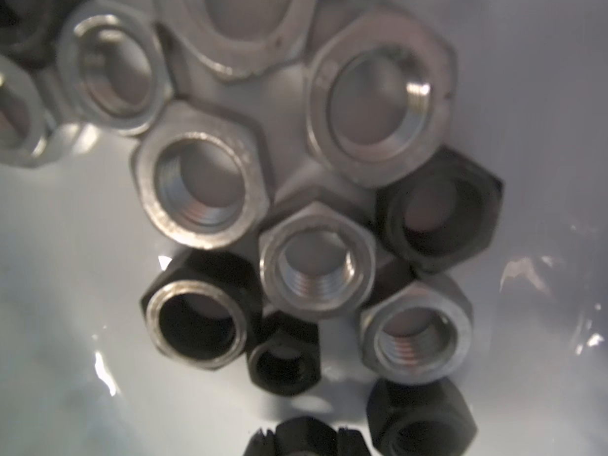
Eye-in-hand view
**Question:** Estimate the grey hex nut at x=313, y=286's real width, not how big it looks in the image. Give it in millimetres.
**Answer:** It's about 24 mm across.

**Question:** Quick one: depth of the grey hex nut at x=313, y=286, in millimetres?
**Answer:** Estimated at 77 mm.

